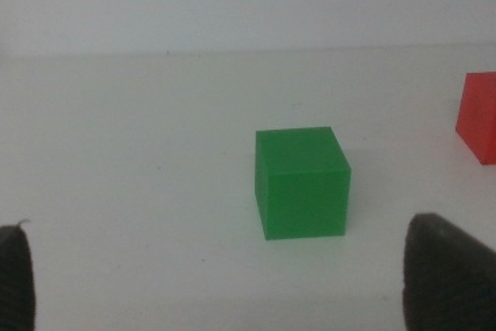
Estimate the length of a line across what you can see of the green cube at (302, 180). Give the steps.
True size ≈ 6.7 cm
Edge pixels: (300, 129), (306, 237)
Size in the image = √((306 − 300)² + (237 − 129)²) = 108 px
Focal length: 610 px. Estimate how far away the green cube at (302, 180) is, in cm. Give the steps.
Distance from the camera = focal length × true size / size in the image = 610 × 6.7 / 108 = 37.8 cm
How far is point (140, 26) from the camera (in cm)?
63.8
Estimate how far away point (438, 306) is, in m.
0.103
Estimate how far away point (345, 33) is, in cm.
64.2
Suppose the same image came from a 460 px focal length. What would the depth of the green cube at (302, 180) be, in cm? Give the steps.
Distance from the camera = focal length × true size / size in the image = 460 × 6.7 / 108 = 28.5 cm
